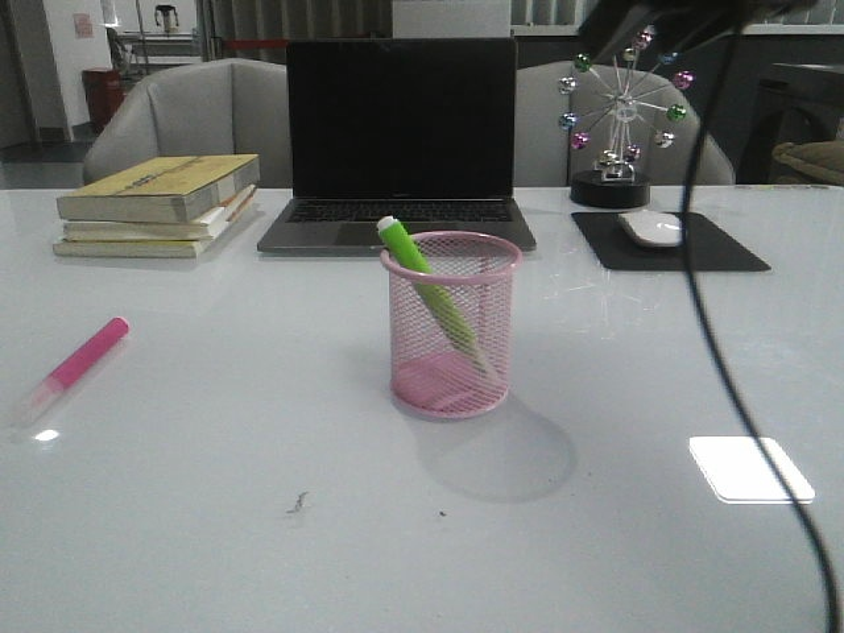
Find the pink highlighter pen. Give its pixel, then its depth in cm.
(83, 358), 46.2 cm
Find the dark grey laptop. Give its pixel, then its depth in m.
(388, 137), 0.871 m
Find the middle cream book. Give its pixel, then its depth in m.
(205, 224), 0.697 m
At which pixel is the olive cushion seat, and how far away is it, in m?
(810, 162), 1.583 m
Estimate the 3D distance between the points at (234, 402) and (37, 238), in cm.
49.2
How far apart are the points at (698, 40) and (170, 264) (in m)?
0.550
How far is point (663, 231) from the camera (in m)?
0.692
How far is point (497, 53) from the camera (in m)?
0.846
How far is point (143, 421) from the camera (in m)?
0.414
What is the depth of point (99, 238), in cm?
69.8
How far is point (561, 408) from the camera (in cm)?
42.4
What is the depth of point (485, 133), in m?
0.865
